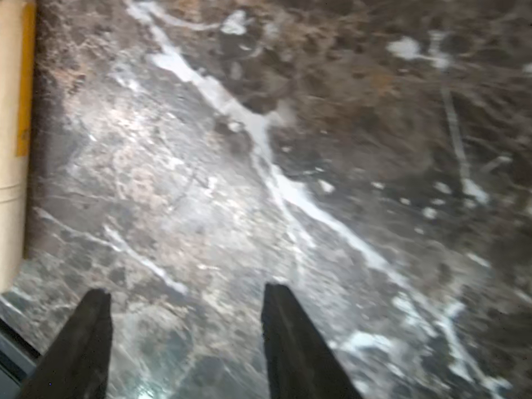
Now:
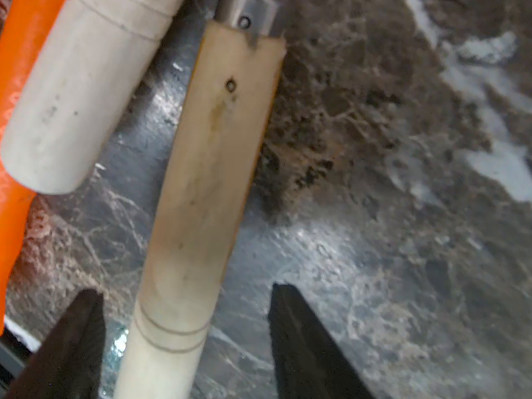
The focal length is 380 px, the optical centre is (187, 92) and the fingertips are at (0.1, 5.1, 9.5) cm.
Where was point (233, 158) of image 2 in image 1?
[0, 66]
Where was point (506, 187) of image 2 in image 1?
[177, 74]
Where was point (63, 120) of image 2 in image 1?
out of view
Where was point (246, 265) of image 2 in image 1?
[52, 157]
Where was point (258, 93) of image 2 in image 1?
[8, 25]
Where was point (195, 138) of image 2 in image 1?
out of view
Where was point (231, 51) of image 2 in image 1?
out of view
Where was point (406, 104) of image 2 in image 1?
[114, 31]
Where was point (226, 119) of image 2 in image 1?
out of view
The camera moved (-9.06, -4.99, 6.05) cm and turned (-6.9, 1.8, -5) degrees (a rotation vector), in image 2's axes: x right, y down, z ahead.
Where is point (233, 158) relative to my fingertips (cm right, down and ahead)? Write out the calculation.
Match in image 1: (0, 66)
Lens distortion: small
With the camera's turn undone = (0, 66) rotated by (6.9, -1.8, 5) degrees = (-14, 1)
Shift in x = -14 − 233 = -247 px
Pixels from centre = -14 − 187 = -201 px
Depth = (focal length × move right − pixels from centre × move ahead) ÷ shift = (380 × (-9.06) − (-201) × 6.05) ÷ (-247) = (-3442.8 − (-1216.05)) ÷ (-247) = -2226.75 ÷ (-247) = 9.0 cm
Right of the camera = (x − centre x) × depth ÷ focal length = (233 − 187) × 9.0 ÷ 380 = 1.1 cm
Down from the camera = (y − centre y) × depth ÷ focal length = (158 − 92) × 9.0 ÷ 380 = 1.6 cm
Offset = (right, down, depth) − fingertips = (1.1, 1.6, 9.0) − (0.1, 5.1, 9.5) = (1.0, -3.5, -0.5) cm
Between the fingers? no
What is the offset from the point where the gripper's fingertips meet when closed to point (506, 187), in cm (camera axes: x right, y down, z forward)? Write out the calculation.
Match in image 1: (177, 74)
Lens distortion: small
With the camera's turn undone = (177, 74) rotated by (6.9, -1.8, 5) degrees = (168, 26)
Shift in x = 168 − 506 = -338 px
Pixels from centre = 168 − 187 = -19 px
Depth = (focal length × move right − pixels from centre × move ahead) ÷ shift = (380 × (-9.06) − (-19) × 6.05) ÷ (-338) = (-3442.8 − (-114.95)) ÷ (-338) = -3327.85 ÷ (-338) = 9.8 cm
Right of the camera ≈ 8.3 cm
Down from the camera ≈ 2.3 cm
Offset = (right, down, depth) − fingertips = (8.3, 2.3, 9.8) − (0.1, 5.1, 9.5) = (8.2, -2.8, 0.3) cm
Between the fingers? no
